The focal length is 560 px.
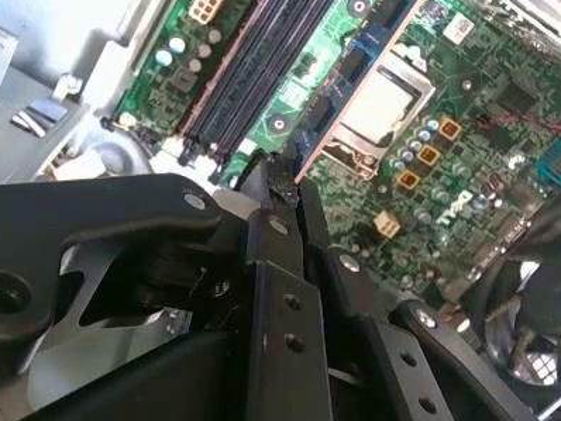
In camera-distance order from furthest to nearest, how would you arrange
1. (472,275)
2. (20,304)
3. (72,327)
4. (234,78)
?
(472,275) > (234,78) > (72,327) > (20,304)

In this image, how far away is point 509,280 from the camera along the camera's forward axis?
0.29m

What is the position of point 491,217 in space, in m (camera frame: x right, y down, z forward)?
(0.132, 0.005, 0.353)

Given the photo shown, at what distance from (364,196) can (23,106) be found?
19.7 centimetres

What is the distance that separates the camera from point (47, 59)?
310mm

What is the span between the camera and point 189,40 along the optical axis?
0.29 meters

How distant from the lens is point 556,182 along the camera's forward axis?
323 mm

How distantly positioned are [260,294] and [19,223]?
0.126ft

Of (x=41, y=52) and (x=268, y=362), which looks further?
(x=41, y=52)

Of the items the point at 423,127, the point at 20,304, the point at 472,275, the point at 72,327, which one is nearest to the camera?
the point at 20,304

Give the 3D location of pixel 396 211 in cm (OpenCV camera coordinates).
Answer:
(7.2, 0.1, 34.7)

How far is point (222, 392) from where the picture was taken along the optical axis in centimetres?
7.6

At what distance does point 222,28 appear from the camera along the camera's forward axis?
11.26 inches

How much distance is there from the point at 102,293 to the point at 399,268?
0.943 feet

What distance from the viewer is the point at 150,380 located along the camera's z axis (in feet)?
0.23

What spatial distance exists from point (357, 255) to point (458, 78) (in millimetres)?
122

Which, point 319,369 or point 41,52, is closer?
point 319,369

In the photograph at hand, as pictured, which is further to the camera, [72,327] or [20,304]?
[72,327]

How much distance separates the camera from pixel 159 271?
0.348ft

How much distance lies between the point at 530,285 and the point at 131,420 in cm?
25.6

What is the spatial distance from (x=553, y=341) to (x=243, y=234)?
19.1 centimetres

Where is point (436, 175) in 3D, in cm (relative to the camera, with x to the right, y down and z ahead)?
(9.3, -2.1, 33.7)

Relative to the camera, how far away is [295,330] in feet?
0.28
